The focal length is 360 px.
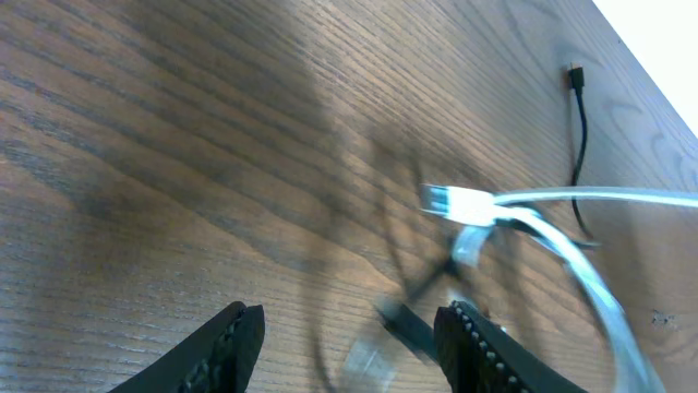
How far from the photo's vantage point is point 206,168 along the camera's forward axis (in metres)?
0.152

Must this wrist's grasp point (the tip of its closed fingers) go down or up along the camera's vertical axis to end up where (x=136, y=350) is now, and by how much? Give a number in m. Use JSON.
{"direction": "down", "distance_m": 0.025}

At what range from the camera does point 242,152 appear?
0.161 meters

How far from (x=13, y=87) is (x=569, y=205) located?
38.1 cm

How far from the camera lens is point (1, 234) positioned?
0.115 metres

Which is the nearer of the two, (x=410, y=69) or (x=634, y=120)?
(x=410, y=69)

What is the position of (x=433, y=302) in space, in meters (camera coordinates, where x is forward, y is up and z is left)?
(0.221, -0.066, -0.051)

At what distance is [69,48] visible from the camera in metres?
0.128

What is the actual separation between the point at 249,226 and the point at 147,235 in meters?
0.040

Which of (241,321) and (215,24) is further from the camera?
(215,24)

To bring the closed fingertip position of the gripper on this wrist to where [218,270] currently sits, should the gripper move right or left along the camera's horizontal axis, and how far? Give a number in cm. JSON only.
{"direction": "left", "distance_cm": 5.6}

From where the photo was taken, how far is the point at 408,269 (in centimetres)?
21.1

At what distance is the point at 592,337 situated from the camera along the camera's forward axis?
13.17 inches

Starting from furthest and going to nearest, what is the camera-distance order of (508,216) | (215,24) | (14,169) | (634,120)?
(634,120)
(508,216)
(215,24)
(14,169)

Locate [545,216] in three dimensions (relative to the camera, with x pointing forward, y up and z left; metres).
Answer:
(0.302, -0.017, -0.166)

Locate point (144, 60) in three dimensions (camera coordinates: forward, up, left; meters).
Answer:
(0.141, 0.055, 0.084)

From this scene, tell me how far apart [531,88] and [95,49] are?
1.005 feet

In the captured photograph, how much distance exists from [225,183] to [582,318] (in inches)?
13.43

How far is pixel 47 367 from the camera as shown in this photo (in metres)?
0.119

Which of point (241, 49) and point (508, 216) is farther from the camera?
point (508, 216)

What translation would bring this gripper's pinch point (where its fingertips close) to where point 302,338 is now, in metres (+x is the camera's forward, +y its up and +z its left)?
(0.076, -0.035, 0.023)

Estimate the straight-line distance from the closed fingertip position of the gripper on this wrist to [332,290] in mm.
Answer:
88

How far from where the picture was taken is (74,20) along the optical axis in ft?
0.425

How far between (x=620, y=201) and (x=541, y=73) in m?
0.190

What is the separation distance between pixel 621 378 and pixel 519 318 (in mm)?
199

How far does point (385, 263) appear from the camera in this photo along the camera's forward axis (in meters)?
0.202

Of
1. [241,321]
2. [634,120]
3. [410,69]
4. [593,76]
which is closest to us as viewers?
[241,321]
